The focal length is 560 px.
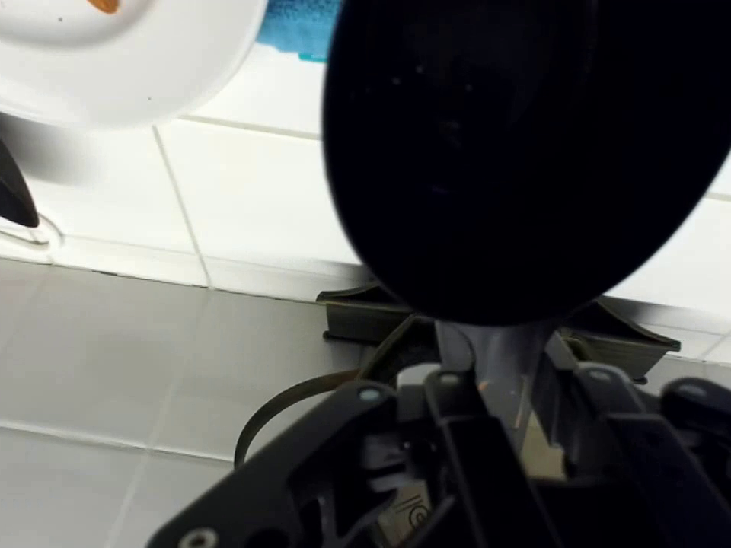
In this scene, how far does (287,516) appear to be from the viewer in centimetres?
8.7

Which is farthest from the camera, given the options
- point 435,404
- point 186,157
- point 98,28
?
point 186,157

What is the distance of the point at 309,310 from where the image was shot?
1.238 feet

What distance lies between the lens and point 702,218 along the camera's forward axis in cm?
25.8

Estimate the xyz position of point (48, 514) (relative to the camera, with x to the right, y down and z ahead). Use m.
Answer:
(-0.165, 0.126, 0.299)

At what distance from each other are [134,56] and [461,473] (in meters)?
0.20

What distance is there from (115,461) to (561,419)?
269 mm

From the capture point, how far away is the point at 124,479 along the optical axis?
0.31 meters

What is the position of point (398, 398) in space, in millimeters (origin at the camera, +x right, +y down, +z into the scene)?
(7, 27, 120)

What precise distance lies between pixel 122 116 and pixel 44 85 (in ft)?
0.11

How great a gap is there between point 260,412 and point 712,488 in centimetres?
24.5

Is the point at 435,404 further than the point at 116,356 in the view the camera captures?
No

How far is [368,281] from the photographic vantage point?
35.0cm

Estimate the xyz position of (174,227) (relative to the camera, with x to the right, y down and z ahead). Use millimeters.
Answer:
(-114, -28, 341)

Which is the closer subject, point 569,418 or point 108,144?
point 569,418

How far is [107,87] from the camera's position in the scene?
0.758 feet

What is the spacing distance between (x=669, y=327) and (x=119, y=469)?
1.095ft

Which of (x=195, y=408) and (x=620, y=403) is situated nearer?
(x=620, y=403)

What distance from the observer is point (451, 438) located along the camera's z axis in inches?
3.76

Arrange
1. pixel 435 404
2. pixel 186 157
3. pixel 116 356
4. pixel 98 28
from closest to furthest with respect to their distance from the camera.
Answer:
pixel 435 404
pixel 98 28
pixel 186 157
pixel 116 356

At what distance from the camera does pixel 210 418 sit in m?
0.33

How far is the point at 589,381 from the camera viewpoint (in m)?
0.12

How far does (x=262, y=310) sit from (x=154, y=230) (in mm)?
83
